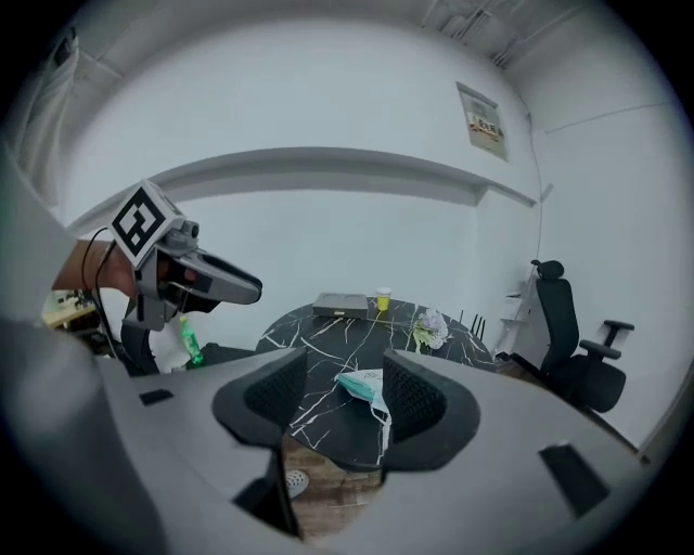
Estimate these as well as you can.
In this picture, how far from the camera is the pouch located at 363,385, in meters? 0.265 meters
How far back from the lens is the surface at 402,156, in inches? 27.0 inches
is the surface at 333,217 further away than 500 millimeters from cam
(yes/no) yes
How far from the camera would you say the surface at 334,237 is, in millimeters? 862 millimeters
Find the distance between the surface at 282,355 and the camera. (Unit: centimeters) 8.1 centimeters
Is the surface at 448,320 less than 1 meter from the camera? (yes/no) yes
